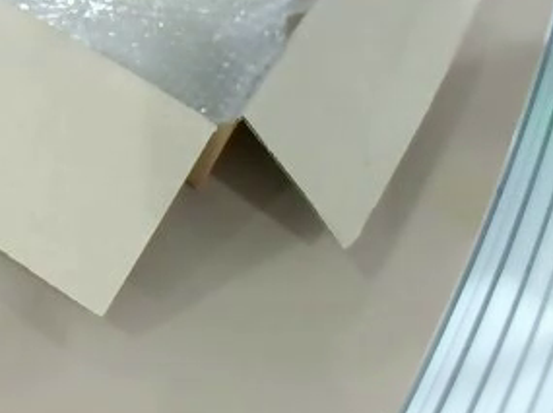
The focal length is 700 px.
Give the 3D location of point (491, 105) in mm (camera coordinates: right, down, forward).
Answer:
(172, -80, 540)

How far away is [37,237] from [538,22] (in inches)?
17.97

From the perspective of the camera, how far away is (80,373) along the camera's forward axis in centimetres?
40.6

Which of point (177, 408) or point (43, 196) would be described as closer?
point (43, 196)

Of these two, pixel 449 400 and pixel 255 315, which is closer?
pixel 255 315

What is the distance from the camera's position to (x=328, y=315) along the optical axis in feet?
1.50

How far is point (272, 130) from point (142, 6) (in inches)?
6.93

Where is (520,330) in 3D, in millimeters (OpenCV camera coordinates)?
(241, 116, 655)

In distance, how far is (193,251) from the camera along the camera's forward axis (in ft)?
1.46

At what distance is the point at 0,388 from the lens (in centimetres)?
39.1

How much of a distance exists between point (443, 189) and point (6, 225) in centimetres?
30.3

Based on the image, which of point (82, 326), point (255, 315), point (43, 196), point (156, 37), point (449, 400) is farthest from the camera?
point (449, 400)

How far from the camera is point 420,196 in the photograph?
499 mm

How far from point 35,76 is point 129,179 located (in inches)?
3.04

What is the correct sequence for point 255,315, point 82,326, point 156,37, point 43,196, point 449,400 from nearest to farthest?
1. point 43,196
2. point 82,326
3. point 255,315
4. point 156,37
5. point 449,400

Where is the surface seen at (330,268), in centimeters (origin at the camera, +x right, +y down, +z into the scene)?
(3.7, 4.1, 46.6)

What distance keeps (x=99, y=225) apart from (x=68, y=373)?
98 millimetres

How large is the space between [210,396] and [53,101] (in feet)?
0.66

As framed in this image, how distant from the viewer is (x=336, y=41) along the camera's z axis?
0.41 metres

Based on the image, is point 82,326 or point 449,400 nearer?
point 82,326

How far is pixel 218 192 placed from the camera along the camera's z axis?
0.46m

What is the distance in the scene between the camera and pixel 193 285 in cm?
43.9

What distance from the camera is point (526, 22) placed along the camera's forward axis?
22.77 inches
